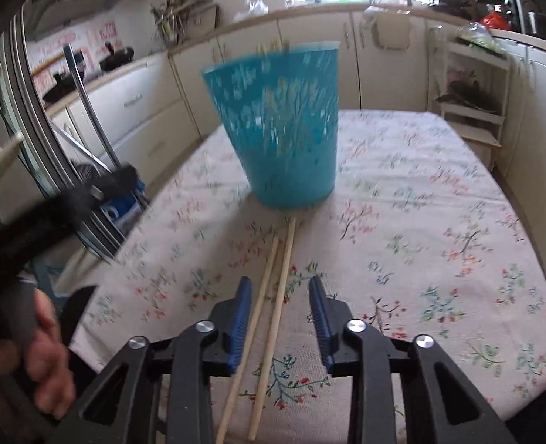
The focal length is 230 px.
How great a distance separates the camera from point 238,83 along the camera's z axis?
0.484ft

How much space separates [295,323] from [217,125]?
153.8 cm

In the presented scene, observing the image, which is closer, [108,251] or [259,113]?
[259,113]

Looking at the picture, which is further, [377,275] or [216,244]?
[216,244]

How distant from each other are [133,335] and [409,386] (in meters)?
0.213

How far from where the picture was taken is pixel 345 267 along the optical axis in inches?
7.03

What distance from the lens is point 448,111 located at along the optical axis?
663mm

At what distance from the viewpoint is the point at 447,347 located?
10.4 cm

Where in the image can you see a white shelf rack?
(472, 90)

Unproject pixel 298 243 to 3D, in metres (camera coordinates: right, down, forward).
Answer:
(0.024, 0.020, 0.208)

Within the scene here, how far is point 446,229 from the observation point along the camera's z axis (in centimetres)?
17.4

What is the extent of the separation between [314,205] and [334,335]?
0.589 feet

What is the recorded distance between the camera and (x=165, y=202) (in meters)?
0.310

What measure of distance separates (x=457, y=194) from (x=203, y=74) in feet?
0.959

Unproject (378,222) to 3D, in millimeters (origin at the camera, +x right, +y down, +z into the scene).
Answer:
(102, 0, 204)

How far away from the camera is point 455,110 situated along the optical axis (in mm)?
632

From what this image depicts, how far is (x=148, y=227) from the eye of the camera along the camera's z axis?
0.274 metres

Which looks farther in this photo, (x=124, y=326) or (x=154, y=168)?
(x=154, y=168)
